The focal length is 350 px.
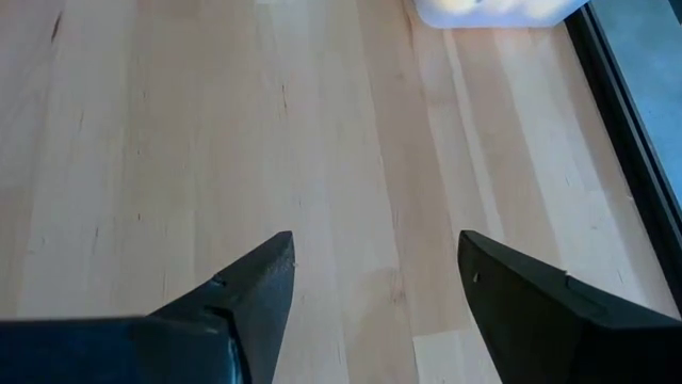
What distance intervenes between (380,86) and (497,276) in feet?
0.796

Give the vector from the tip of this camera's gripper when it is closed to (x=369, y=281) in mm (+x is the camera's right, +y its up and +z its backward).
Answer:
(10, -45, -134)

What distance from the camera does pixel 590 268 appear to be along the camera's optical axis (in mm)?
286

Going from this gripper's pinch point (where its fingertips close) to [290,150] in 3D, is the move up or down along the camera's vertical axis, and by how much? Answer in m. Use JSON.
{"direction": "up", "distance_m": 0.048}

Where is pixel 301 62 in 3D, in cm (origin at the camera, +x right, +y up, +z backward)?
(-3.3, 10.7, -28.9)

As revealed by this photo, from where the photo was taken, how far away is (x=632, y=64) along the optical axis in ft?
5.728

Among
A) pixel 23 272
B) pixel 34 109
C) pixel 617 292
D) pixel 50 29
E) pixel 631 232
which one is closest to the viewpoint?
pixel 23 272

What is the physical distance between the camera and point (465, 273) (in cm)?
9.9

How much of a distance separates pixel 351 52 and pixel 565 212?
232 millimetres

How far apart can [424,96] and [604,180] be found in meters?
0.187

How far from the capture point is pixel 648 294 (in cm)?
28.9

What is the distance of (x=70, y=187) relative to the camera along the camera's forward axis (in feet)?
0.723

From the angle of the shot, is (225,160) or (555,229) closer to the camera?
(225,160)

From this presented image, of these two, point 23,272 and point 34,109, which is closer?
point 23,272

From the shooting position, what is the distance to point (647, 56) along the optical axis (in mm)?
1800

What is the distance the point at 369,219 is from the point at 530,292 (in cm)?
18.9

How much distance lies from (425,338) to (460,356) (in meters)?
0.028

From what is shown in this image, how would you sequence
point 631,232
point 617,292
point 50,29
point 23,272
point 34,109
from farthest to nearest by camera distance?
1. point 631,232
2. point 617,292
3. point 50,29
4. point 34,109
5. point 23,272

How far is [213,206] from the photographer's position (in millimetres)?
236

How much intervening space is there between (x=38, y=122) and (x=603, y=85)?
484mm

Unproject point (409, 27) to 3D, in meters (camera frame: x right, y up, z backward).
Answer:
(0.066, 0.155, -0.328)

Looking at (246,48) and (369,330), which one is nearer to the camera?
(369,330)

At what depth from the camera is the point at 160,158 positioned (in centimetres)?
23.9

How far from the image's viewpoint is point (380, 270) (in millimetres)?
247

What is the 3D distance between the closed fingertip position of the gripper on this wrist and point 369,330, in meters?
0.145

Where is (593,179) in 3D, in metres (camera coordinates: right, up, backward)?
(0.233, 0.010, -0.317)

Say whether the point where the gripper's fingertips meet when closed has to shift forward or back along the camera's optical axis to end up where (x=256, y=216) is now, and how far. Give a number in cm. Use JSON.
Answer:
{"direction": "forward", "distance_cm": 13.1}
